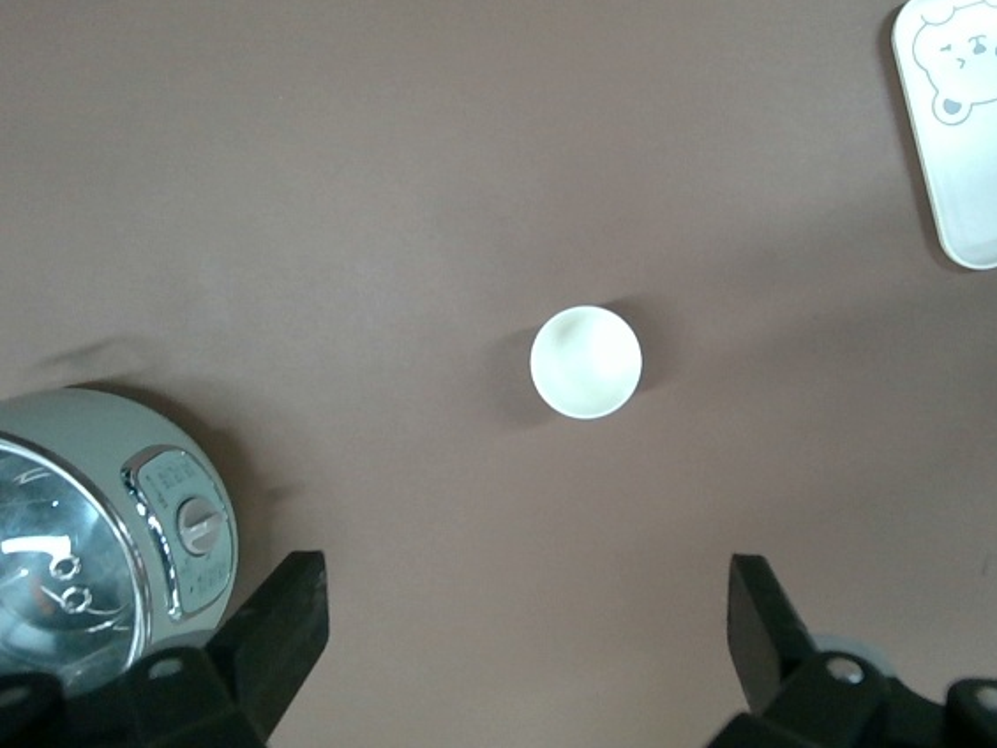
- The gripper should point straight at the white cup seen at (586, 359). How far must it move in each in-plane direction? Answer in cm.
- 2.2 centimetres to the right, 0.9 centimetres up
- In the direction the fingers point, how far is the white cup seen at (586, 359) ahead of the jaws? Answer in cm.
- ~36.9 centimetres
